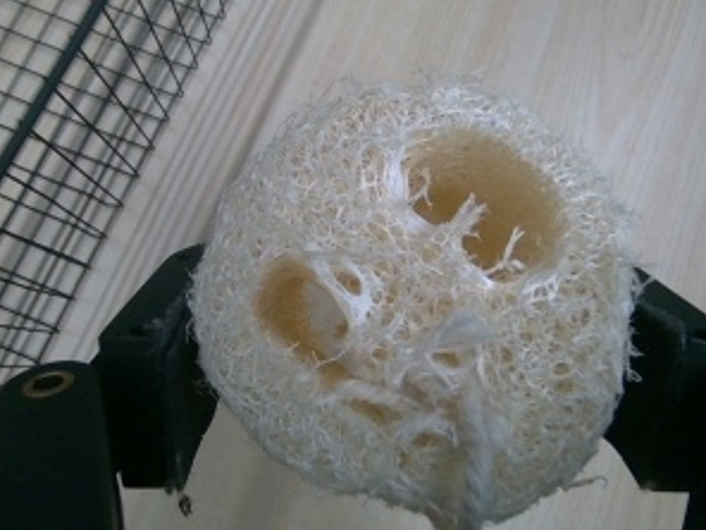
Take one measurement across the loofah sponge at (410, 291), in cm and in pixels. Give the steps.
True size ≈ 5.9 cm
Opposite edges: (215, 225), (626, 365)
Size in pixels = sqrt((626 - 215)^2 + (365 - 225)^2) = 434 px
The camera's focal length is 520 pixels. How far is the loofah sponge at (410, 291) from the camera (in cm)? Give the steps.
Distance from the camera = focal length * true size / size in pixels = 520 * 5.9 / 434 = 7.1 cm
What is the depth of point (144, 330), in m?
0.071
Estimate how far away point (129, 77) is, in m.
0.216
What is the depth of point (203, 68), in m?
0.220
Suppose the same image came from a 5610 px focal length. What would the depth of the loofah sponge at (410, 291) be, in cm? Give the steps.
Distance from the camera = focal length * true size / size in pixels = 5610 * 5.9 / 434 = 76.3 cm
